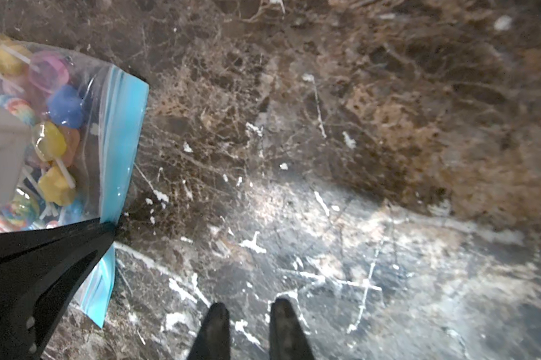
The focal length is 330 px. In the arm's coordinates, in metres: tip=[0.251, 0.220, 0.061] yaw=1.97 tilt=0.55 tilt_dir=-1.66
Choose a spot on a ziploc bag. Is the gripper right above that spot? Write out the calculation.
Ziploc bag: at (80, 102)
Where the gripper would land: (308, 234)
Offset right in the picture ≈ -0.137 m
Offset up in the picture ≈ 0.045 m
Picture right, in the arm's axes = (cos(yaw), sin(yaw)) = (cos(1.97), sin(1.97)) = (-0.389, 0.921)
Picture up, in the arm's axes = (-sin(yaw), cos(yaw)) = (-0.921, -0.389)
Move = offset right * picture right + offset up * picture up = -0.137 * (-0.389, 0.921) + 0.045 * (-0.921, -0.389) = (0.012, -0.144) m
Goal = tip + move = (0.251, 0.220) + (0.012, -0.144) = (0.263, 0.076) m
Length of the move = sqrt(0.012^2 + (-0.144)^2) = 0.144 m
Lined up (within 0.02 m)? 0.144 >= 0.02, so no
